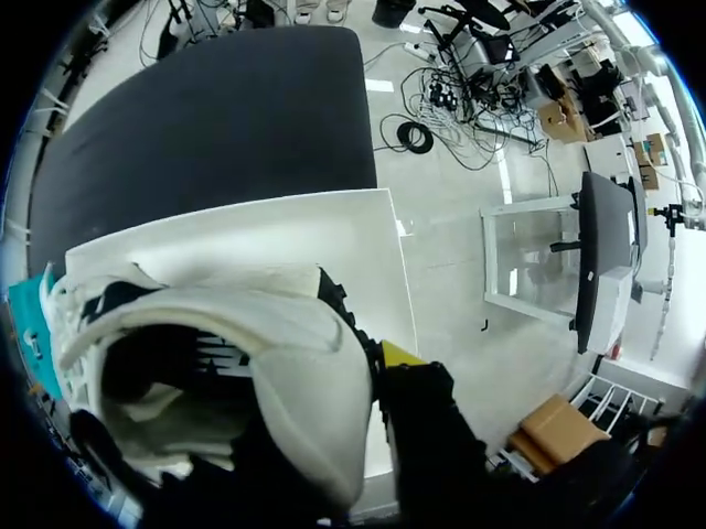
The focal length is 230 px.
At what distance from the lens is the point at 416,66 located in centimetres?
107.4

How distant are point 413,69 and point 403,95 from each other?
0.879 feet

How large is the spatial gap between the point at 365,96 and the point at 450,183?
1.033 meters

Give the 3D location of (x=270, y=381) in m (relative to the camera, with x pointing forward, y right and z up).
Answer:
(0.063, -0.028, -0.039)

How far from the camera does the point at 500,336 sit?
52.80 inches

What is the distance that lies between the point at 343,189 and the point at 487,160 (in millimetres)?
1356

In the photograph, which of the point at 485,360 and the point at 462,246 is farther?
the point at 485,360

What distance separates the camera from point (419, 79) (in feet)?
3.555

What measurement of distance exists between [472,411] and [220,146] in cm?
206.1

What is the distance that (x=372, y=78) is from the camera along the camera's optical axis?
103.4 cm

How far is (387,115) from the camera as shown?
107.2cm

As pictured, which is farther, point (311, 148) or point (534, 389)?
point (534, 389)

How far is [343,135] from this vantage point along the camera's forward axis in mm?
291

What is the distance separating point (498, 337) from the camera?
4.388 ft

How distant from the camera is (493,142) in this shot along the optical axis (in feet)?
3.934

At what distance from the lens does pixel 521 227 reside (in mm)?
1268

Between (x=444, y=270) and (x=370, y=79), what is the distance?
3.830ft

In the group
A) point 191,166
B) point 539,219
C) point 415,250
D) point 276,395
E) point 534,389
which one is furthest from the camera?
point 534,389

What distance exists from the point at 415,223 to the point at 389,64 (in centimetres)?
102.5

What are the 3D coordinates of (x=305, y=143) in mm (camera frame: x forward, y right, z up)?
(281, -71, 157)

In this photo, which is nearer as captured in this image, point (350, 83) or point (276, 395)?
point (276, 395)

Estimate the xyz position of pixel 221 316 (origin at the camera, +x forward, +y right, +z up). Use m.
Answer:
(0.071, -0.049, -0.020)

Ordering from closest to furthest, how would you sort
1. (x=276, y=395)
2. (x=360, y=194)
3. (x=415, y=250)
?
(x=276, y=395), (x=360, y=194), (x=415, y=250)
